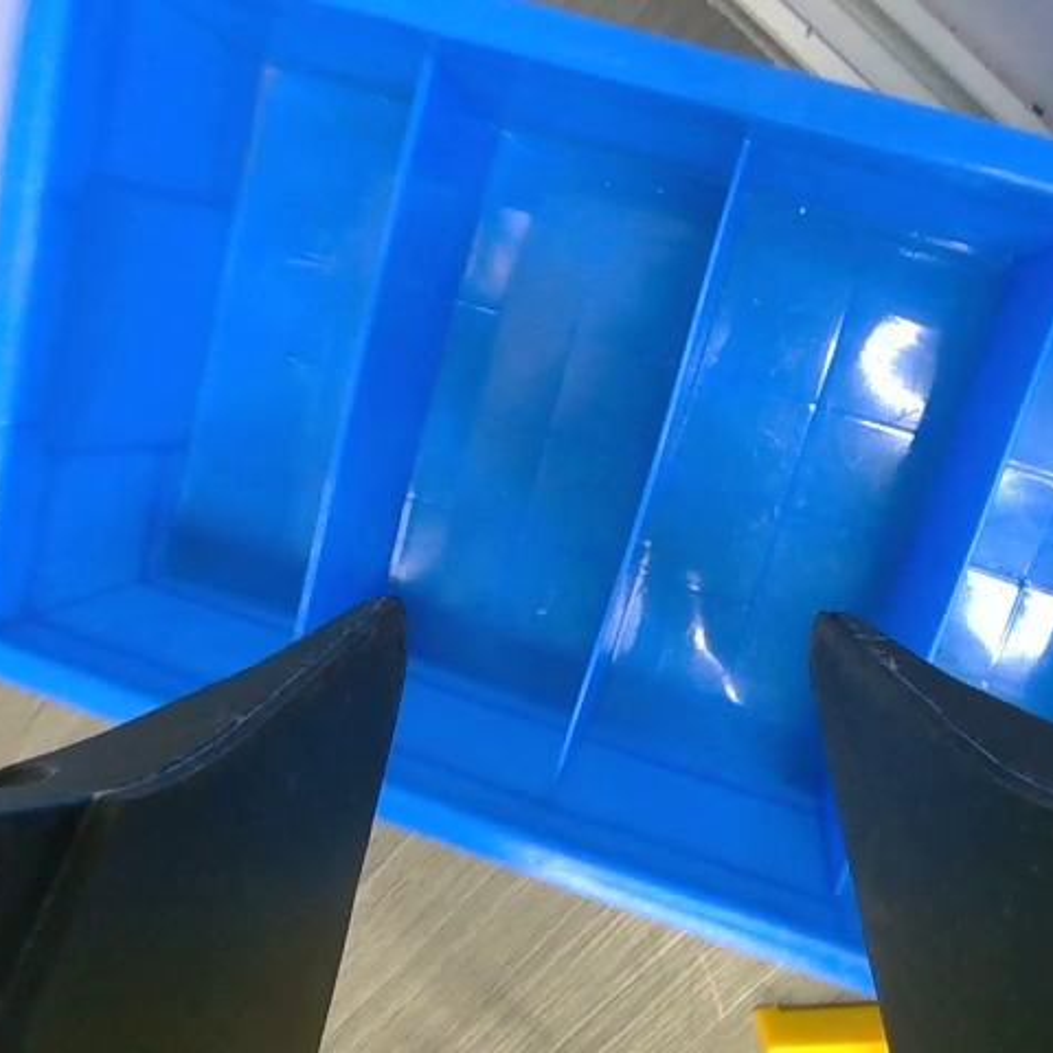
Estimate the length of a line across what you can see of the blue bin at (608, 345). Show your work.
Physical size ~ 19.6 cm
Edge pixels: (549, 881), (758, 69)
Apparent size = sqrt((758 - 549)**2 + (881 - 69)**2) = 838 px
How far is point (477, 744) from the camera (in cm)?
25.7
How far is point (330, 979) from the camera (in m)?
0.11
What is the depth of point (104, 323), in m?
0.24
